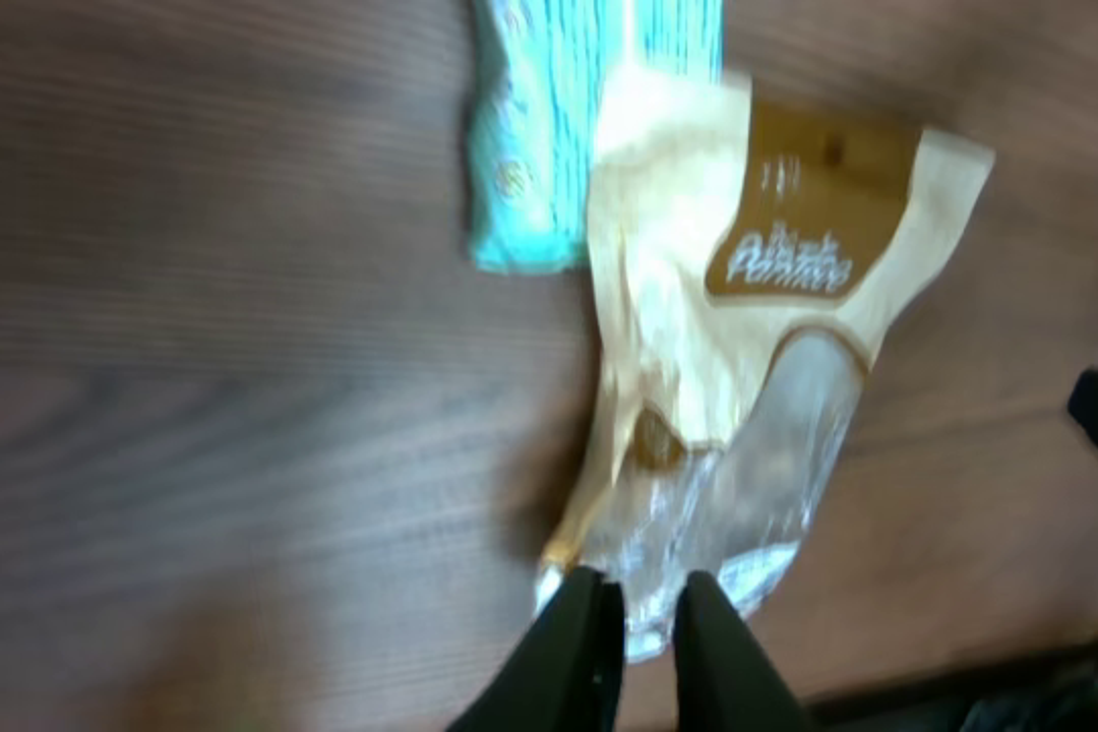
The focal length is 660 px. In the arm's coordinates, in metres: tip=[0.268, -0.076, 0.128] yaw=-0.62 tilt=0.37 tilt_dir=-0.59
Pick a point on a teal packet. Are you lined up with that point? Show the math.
Teal packet: at (550, 41)
Where the gripper would land: (482, 299)
Error right in the picture ~ 0.017 m
Error up in the picture ~ 0.074 m
Picture right, in the arm's axes = (cos(yaw), sin(yaw)) = (cos(-0.62), sin(-0.62)) = (0.814, -0.581)
Picture up, in the arm's axes = (-sin(yaw), cos(yaw)) = (0.581, 0.814)
Move = error right * picture right + error up * picture up = 0.017 * (0.814, -0.581) + 0.074 * (0.581, 0.814) = (0.057, 0.050) m
Target = tip + move = (0.268, -0.076) + (0.057, 0.050) = (0.325, -0.026) m
Length of the move = sqrt(0.057**2 + 0.050**2) = 0.076 m
Lined up (within 0.02 m)? 0.076 >= 0.02, so no
